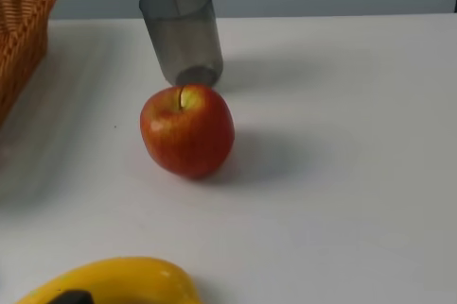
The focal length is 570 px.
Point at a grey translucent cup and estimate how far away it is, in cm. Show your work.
Location: (182, 33)
Opposite edges: (152, 41), (216, 28)
Size in the image = sqrt((216 - 152)^2 + (41 - 28)^2) = 65 px
Actual size ≈ 6.3 cm
Distance from the camera = focal length * actual size / size in the image = 570 * 6.3 / 65 = 55.2 cm
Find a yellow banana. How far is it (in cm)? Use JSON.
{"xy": [114, 292], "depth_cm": 39.5}
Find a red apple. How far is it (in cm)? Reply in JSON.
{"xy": [187, 131], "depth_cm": 46.1}
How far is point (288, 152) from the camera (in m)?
0.527
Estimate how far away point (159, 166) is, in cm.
52.4
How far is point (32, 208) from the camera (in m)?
0.498
